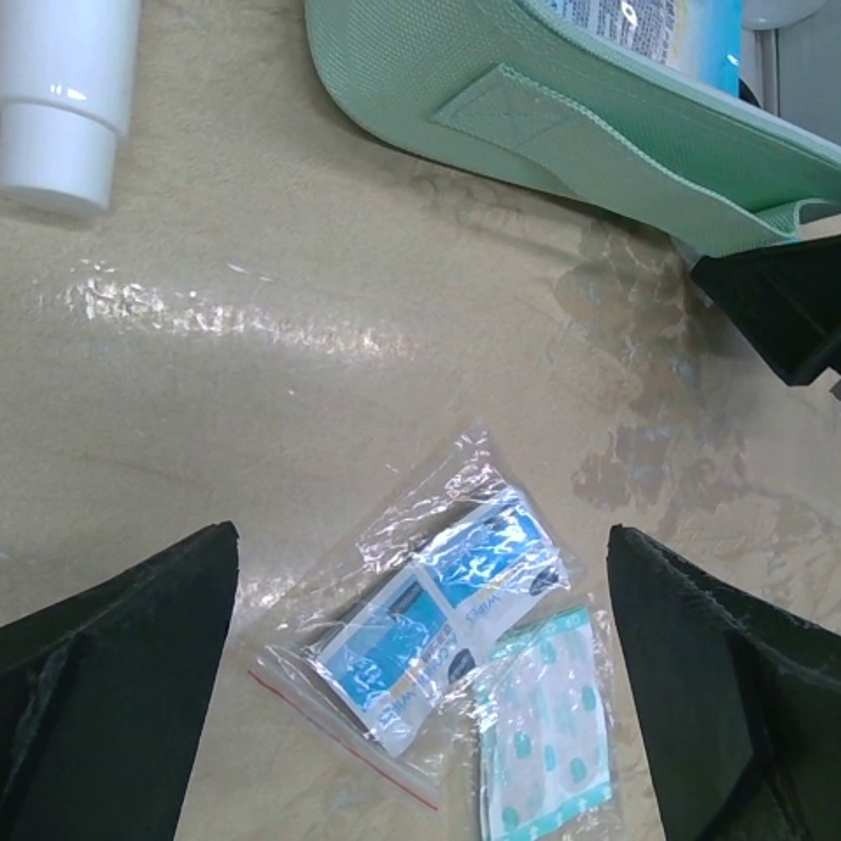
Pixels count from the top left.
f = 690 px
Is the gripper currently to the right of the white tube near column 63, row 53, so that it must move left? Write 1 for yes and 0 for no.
1

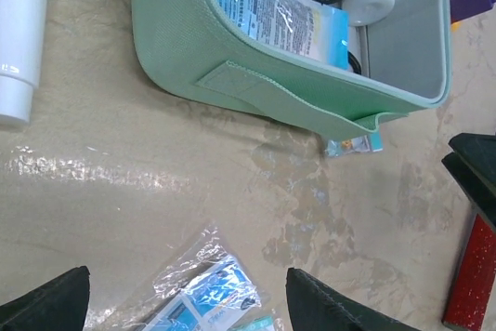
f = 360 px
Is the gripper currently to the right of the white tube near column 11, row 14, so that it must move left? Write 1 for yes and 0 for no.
1

